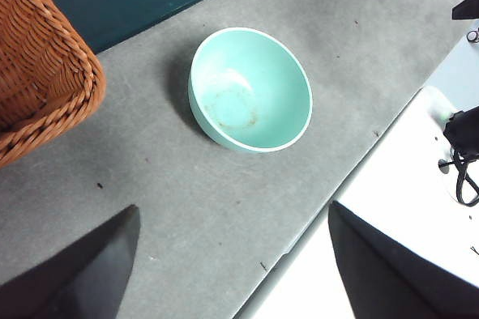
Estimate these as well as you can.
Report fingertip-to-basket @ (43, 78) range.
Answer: 23.0cm, roughly.
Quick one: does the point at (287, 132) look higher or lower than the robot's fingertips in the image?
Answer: In the image, the point at (287, 132) appears higher than the robot's fingertips.
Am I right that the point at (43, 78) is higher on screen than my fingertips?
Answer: Yes.
